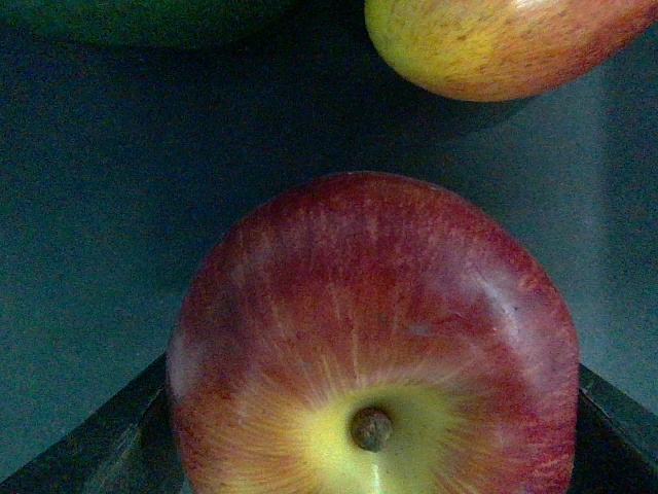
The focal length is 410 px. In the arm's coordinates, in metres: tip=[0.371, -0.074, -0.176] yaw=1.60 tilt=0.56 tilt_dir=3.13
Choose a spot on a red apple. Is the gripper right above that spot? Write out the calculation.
Red apple: pixel (375, 341)
Spot straight below the gripper: (361, 343)
Gap right in the picture ≈ -0.002 m
Gap up in the picture ≈ 0.008 m
Picture right, in the arm's axes = (cos(yaw), sin(yaw)) = (cos(1.60), sin(1.60)) = (-0.029, 1.000)
Picture up, in the arm's axes = (-sin(yaw), cos(yaw)) = (-1.000, -0.029)
Move = gap right · picture right + gap up · picture up = -0.002 · (-0.029, 1.000) + 0.008 · (-1.000, -0.029) = (-0.008, -0.002) m
Goal = tip + move = (0.371, -0.074) + (-0.008, -0.002) = (0.363, -0.076) m
Distance to move = √((-0.008)² + (-0.002)²) = 0.008 m
Lined up (within 0.02 m)? 0.008 < 0.02, so yes
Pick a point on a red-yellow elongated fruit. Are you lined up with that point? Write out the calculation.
Red-yellow elongated fruit: pixel (494, 46)
Spot straight below the gripper: (361, 343)
Gap right in the picture ≈ 0.025 m
Gap up in the picture ≈ 0.064 m
Picture right, in the arm's axes = (cos(yaw), sin(yaw)) = (cos(1.60), sin(1.60)) = (-0.029, 1.000)
Picture up, in the arm's axes = (-sin(yaw), cos(yaw)) = (-1.000, -0.029)
Move = gap right · picture right + gap up · picture up = 0.025 · (-0.029, 1.000) + 0.064 · (-1.000, -0.029) = (-0.065, 0.023) m
Goal = tip + move = (0.371, -0.074) + (-0.065, 0.023) = (0.306, -0.051) m
Distance to move = √((-0.065)² + 0.023²) = 0.069 m
Lined up (within 0.02 m)? 0.069 ≥ 0.02, so no
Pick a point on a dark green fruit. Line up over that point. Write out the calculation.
Dark green fruit: pixel (145, 15)
Spot straight below the gripper: (361, 343)
Gap right in the picture ≈ -0.050 m
Gap up in the picture ≈ 0.073 m
Picture right, in the arm's axes = (cos(yaw), sin(yaw)) = (cos(1.60), sin(1.60)) = (-0.029, 1.000)
Picture up, in the arm's axes = (-sin(yaw), cos(yaw)) = (-1.000, -0.029)
Move = gap right · picture right + gap up · picture up = -0.050 · (-0.029, 1.000) + 0.073 · (-1.000, -0.029) = (-0.072, -0.052) m
Goal = tip + move = (0.371, -0.074) + (-0.072, -0.052) = (0.299, -0.126) m
Distance to move = √((-0.072)² + (-0.052)²) = 0.089 m
Lined up to begin with (within 0.02 m)? 0.089 ≥ 0.02, so no
